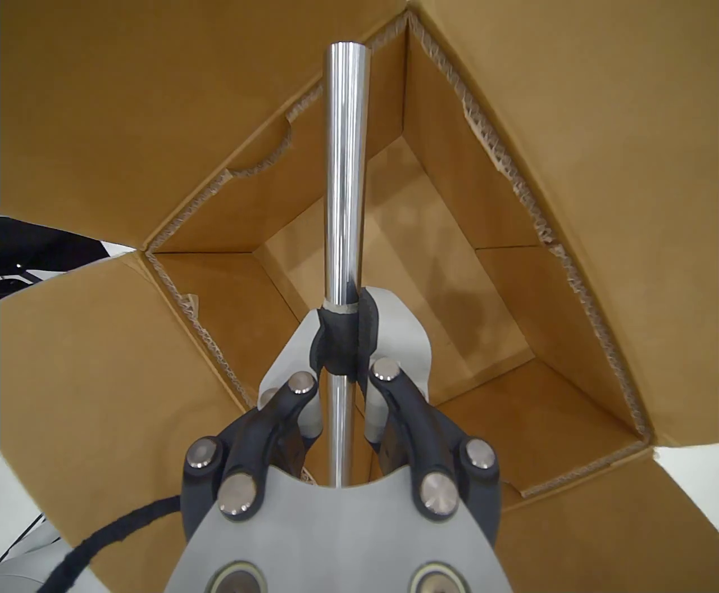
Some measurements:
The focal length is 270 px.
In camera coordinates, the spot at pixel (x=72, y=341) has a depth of 16 centimetres.
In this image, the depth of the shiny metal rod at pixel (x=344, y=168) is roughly 10 centimetres.
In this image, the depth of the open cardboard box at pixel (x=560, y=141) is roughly 12 centimetres.
